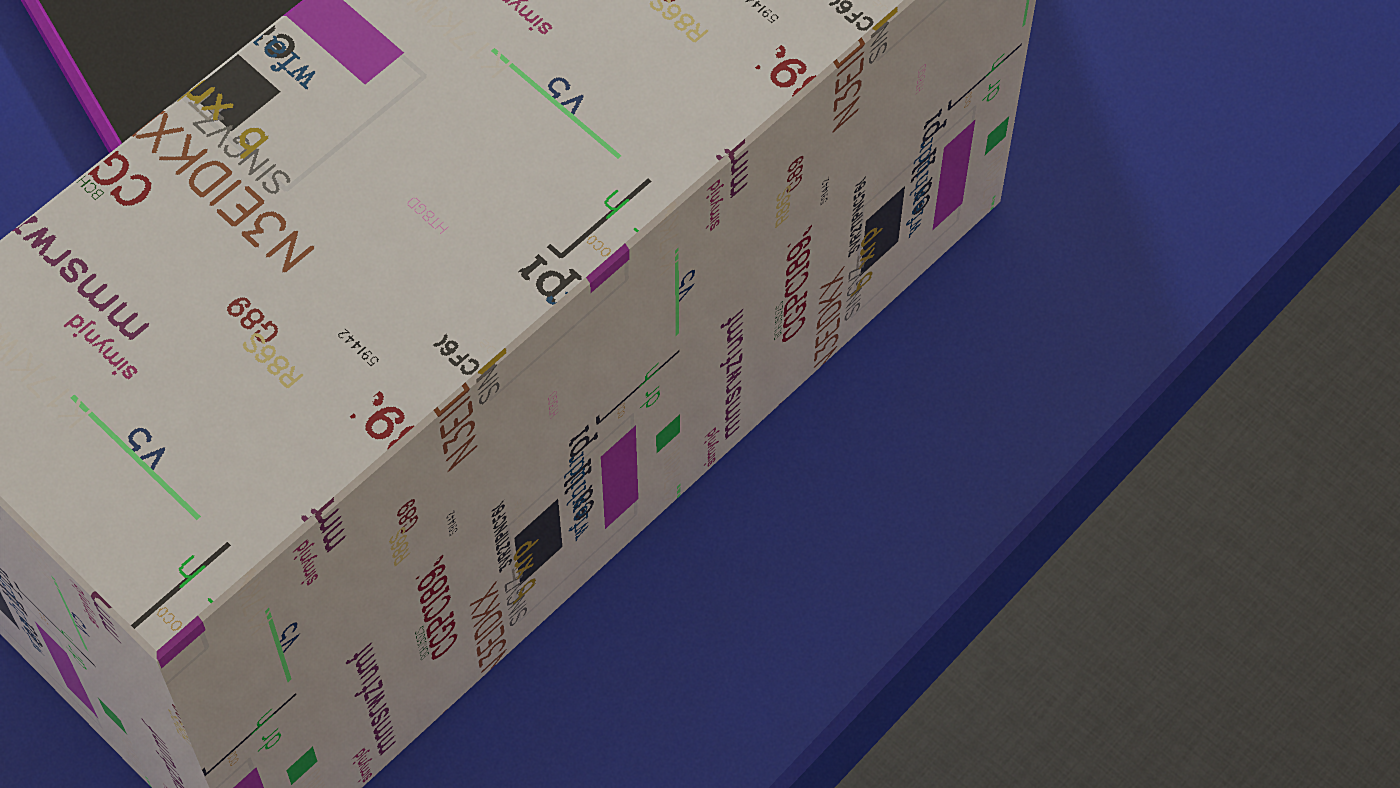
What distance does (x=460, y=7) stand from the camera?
430 millimetres

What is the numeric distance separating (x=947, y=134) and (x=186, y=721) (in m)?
0.157

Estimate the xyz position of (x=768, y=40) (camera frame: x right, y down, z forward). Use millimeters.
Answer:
(10, -50, 428)

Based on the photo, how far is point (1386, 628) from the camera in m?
1.228

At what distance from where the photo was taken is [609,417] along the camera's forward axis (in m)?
0.450

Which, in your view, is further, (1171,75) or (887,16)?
(1171,75)

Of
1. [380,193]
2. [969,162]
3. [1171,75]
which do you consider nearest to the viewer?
[380,193]

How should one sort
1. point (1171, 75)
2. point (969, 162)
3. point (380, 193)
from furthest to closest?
point (1171, 75)
point (969, 162)
point (380, 193)

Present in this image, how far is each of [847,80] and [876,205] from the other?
48mm

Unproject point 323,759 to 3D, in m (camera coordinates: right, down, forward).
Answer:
(-0.057, 0.055, 0.454)

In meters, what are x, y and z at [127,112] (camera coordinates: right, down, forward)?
(-0.100, -0.049, 0.524)

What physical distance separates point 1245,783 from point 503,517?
0.804 m

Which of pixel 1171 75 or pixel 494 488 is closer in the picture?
pixel 494 488

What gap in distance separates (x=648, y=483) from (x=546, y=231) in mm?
80

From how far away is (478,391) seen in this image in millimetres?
406

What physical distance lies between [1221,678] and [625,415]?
0.803 meters

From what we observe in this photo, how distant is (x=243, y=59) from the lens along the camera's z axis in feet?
1.398

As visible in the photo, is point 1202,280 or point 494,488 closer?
point 494,488

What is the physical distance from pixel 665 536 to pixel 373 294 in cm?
10.3

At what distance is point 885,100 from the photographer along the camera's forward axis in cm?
45.0

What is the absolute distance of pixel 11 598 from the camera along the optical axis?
0.448 m

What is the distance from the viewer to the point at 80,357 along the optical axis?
40.4 centimetres

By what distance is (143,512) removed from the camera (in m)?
0.394
